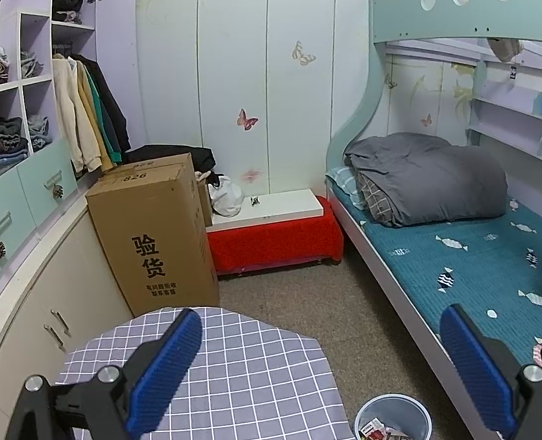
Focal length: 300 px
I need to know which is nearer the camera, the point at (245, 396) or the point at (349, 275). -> Of the point at (245, 396) and the point at (349, 275), the shallower in depth is the point at (245, 396).
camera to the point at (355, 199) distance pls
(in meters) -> The point at (355, 199) appears at a camera distance of 1.67 m.
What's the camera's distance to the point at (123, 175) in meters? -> The camera's distance to the point at (123, 175) comes out to 1.23 m.
